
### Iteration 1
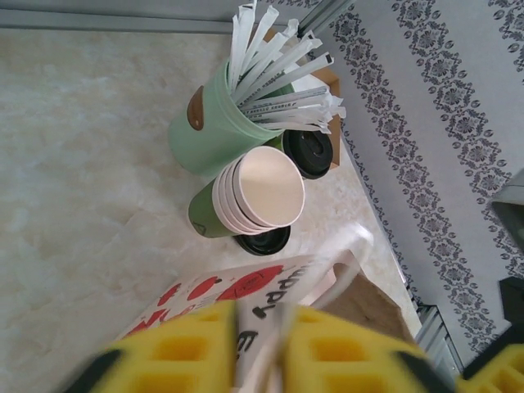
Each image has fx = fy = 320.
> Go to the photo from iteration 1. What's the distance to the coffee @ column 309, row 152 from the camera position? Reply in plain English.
It's roughly 442 mm from the lens.

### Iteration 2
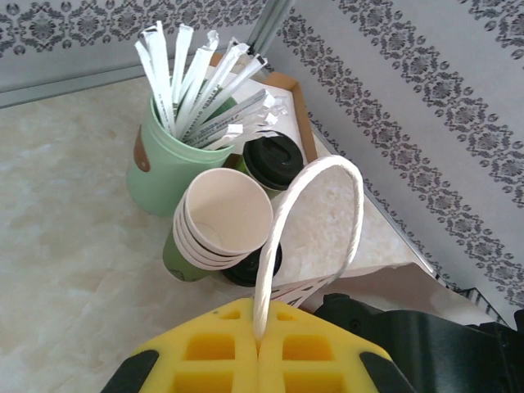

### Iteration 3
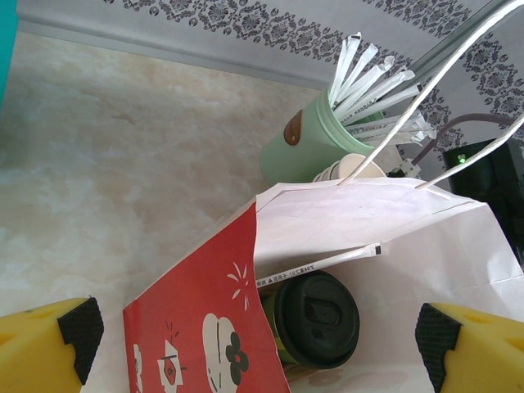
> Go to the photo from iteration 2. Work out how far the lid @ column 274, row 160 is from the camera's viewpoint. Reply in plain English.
It's about 408 mm away.

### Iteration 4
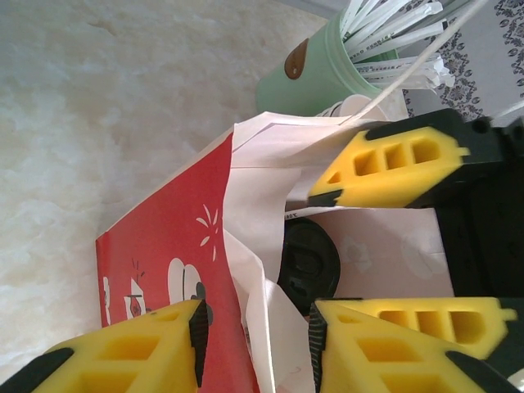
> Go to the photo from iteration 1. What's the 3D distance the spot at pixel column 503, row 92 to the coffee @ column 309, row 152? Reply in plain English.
I'd say 391 mm.
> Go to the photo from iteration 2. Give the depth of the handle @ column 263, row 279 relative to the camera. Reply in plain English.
Roughly 69 mm.
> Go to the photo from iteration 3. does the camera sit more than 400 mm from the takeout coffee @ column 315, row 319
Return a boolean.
false
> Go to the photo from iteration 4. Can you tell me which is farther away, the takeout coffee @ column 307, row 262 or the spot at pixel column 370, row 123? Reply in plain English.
The more distant is the takeout coffee @ column 307, row 262.
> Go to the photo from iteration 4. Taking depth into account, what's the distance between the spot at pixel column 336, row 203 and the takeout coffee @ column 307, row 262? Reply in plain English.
131 mm
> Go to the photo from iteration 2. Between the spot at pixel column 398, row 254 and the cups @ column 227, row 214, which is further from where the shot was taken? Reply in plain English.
The spot at pixel column 398, row 254 is the more distant one.
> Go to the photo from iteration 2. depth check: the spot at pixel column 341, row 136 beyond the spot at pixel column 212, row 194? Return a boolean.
true
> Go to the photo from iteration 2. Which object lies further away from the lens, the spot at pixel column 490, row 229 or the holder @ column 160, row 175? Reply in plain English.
The spot at pixel column 490, row 229 is more distant.
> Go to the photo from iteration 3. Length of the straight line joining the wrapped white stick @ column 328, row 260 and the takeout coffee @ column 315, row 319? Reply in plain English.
Somewhere around 55 mm.
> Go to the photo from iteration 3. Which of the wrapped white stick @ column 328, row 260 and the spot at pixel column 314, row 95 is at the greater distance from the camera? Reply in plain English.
The spot at pixel column 314, row 95 is further.
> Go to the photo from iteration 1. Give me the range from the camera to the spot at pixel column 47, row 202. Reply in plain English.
Around 348 mm.
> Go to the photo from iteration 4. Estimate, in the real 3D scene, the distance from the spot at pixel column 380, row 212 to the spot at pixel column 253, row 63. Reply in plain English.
That's roughly 300 mm.
